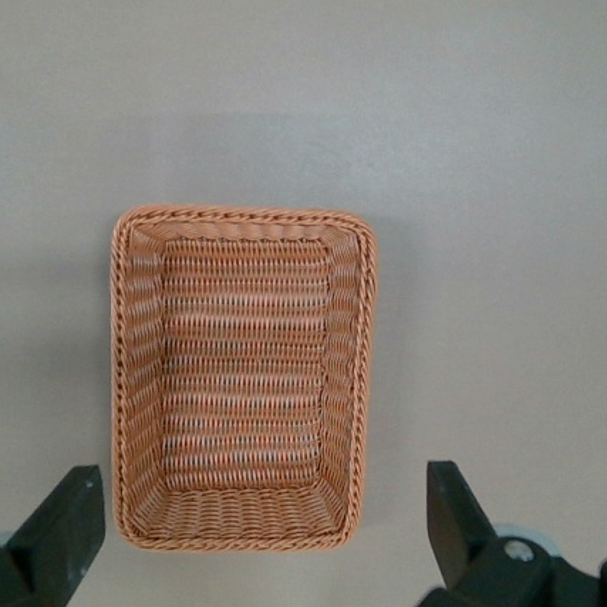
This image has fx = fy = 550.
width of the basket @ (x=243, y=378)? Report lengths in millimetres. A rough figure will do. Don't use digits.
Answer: Two hundred forty-three millimetres.
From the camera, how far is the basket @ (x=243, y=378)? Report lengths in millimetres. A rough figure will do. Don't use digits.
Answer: Five hundred eighty-one millimetres.
